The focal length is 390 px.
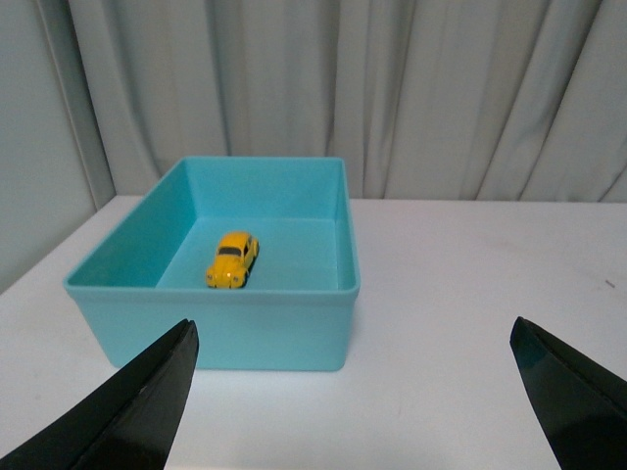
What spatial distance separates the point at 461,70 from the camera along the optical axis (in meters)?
0.559

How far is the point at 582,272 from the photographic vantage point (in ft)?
1.797

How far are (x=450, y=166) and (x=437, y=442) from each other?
0.440 metres

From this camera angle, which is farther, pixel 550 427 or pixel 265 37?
pixel 265 37

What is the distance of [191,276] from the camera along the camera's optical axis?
495mm

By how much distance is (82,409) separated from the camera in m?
0.069

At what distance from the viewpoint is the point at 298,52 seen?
0.550 meters

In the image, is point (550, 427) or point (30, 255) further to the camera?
point (30, 255)

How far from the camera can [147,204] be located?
17.94 inches

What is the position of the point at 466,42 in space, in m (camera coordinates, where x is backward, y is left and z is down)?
(-0.538, -0.213, -0.275)

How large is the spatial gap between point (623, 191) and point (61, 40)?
89.0 cm

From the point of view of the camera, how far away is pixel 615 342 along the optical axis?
17.36 inches

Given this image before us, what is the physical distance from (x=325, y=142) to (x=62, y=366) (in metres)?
0.457

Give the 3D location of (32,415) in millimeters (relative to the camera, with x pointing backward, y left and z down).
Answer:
(-342, 247, 154)

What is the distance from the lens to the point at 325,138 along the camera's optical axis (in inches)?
24.35

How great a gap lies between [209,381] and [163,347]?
1.047 ft

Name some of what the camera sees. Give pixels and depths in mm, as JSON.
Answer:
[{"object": "car", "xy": [232, 258], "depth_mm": 460}, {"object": "bin", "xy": [246, 334], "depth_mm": 342}]

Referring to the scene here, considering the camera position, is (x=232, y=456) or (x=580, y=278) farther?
(x=580, y=278)
